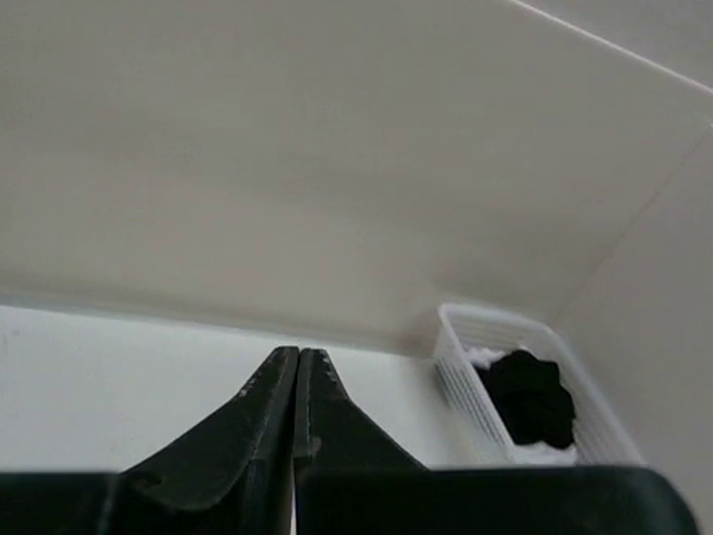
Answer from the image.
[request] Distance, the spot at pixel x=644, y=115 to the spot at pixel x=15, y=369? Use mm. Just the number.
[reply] 872
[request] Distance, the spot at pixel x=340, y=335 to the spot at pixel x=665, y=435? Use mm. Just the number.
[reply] 496
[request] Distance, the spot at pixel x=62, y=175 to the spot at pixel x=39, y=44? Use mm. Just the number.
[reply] 154
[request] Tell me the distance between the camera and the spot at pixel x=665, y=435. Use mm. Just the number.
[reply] 915
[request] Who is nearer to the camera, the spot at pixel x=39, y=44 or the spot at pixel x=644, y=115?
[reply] spot at pixel x=39, y=44
